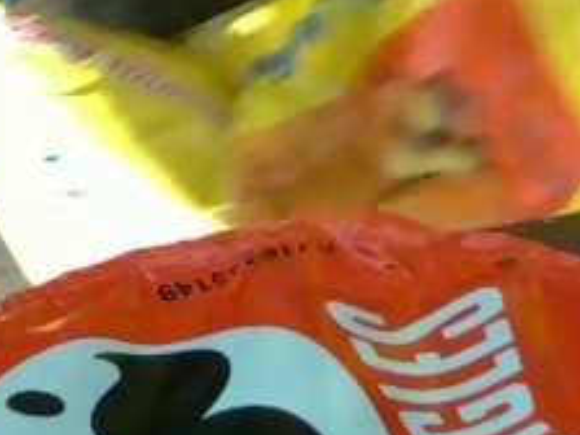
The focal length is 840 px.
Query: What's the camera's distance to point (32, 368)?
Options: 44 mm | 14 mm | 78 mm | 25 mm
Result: 78 mm
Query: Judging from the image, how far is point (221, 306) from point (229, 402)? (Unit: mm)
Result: 13 mm.
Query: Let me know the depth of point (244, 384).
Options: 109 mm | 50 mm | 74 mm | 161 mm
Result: 74 mm
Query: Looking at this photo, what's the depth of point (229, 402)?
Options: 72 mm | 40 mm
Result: 72 mm
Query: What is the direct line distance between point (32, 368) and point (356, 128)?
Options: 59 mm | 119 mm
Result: 59 mm
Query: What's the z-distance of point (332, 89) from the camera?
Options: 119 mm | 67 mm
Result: 119 mm
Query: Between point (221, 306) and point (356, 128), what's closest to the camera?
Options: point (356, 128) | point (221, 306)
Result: point (221, 306)
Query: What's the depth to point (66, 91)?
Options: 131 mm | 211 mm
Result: 131 mm
